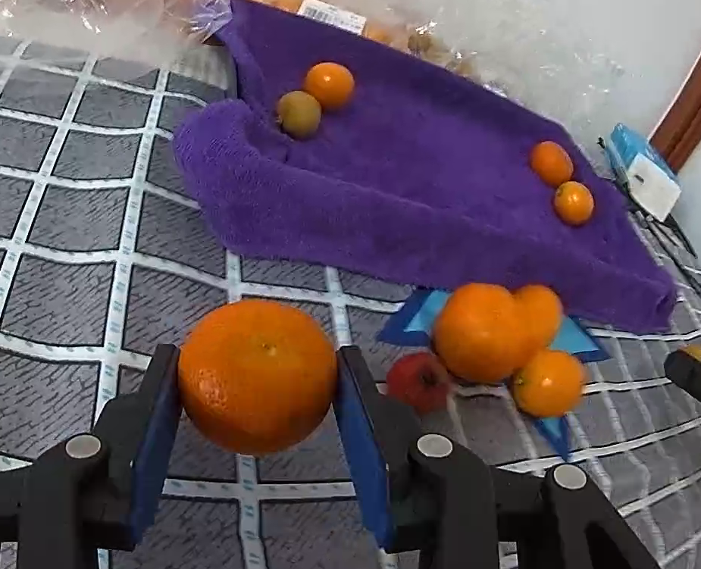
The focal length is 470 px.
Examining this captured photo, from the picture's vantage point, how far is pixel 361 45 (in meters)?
0.321

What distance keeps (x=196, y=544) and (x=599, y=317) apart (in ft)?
0.883

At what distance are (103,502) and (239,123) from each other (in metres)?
0.146

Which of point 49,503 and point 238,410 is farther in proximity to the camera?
point 238,410

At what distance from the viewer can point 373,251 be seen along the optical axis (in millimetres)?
194

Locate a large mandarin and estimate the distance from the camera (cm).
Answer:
(258,377), 9.9 cm

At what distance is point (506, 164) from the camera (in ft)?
1.176

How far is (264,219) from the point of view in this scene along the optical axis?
0.172 m

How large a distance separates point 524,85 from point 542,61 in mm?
49

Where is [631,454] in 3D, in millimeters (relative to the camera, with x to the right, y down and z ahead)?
(162, 97, 216)

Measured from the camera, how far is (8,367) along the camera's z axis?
0.360ft

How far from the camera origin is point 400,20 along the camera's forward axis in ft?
1.333

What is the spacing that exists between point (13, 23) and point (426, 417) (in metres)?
0.292

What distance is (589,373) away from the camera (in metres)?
0.243

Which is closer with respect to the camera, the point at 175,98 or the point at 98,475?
the point at 98,475

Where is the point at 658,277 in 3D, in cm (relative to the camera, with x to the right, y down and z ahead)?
(24.0, 0.1, 30.2)

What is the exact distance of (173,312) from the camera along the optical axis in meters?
0.148

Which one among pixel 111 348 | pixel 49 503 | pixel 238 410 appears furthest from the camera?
pixel 111 348
